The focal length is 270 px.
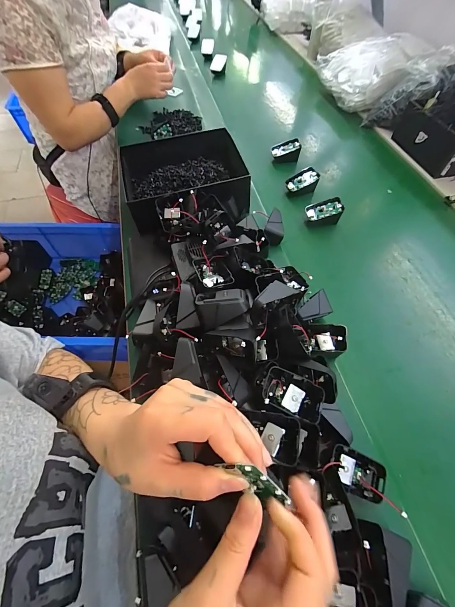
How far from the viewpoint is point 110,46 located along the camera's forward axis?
722 mm

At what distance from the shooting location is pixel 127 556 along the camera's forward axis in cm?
30.2

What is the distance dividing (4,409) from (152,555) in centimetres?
21.2

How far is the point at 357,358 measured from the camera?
41.3 cm

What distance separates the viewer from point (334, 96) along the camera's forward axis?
2.757ft

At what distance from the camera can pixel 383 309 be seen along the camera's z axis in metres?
0.464

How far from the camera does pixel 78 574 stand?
0.663 ft

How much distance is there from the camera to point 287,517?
0.176 metres

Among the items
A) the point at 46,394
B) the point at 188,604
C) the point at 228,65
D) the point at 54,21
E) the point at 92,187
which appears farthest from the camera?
the point at 228,65

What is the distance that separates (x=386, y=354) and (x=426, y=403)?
79mm

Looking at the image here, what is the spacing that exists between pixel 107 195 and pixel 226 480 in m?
0.927

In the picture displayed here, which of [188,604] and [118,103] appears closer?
[188,604]

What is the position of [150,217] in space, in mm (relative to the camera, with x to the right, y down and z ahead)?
(-146, -164, 517)

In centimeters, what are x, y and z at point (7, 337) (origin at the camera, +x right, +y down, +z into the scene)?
(-23.0, 3.6, 28.5)

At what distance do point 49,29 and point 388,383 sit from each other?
3.043 feet

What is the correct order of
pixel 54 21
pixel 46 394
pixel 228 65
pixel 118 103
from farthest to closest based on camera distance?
pixel 228 65 > pixel 118 103 > pixel 54 21 > pixel 46 394

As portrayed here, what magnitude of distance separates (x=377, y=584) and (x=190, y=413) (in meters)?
0.273

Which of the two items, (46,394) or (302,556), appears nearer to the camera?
(302,556)

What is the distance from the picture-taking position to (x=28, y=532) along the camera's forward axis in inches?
7.10

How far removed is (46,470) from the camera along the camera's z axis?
200 millimetres

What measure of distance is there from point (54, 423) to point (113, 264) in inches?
29.09

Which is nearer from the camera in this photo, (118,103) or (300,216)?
(300,216)

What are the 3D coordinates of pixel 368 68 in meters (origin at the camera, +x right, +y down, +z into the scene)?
(0.378, -0.628, 0.730)
